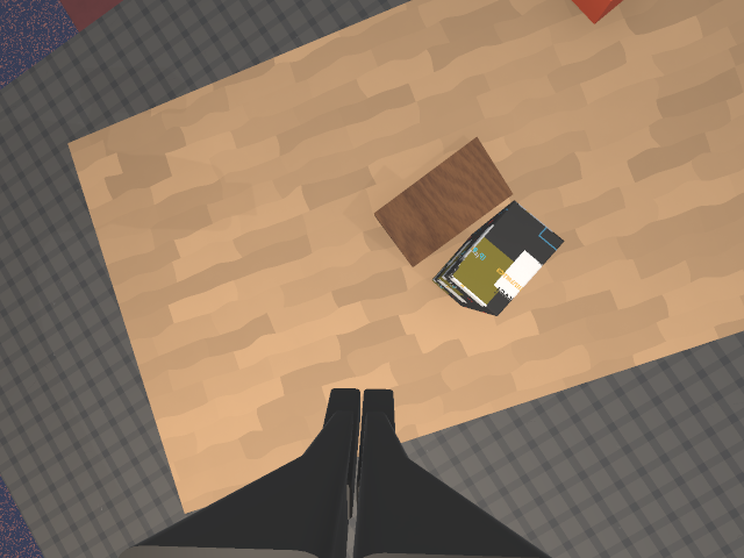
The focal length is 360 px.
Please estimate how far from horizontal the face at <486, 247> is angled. Roughly 0°
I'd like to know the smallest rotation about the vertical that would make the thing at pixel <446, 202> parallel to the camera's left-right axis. Roughly 36°
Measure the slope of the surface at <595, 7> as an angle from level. Roughly 90°
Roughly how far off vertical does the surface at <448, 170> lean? Roughly 76°
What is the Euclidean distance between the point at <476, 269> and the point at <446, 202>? Roughly 124 mm
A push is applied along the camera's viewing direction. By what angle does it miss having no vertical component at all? Roughly 85°
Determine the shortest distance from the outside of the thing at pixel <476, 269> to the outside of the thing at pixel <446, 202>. Roughly 6 mm
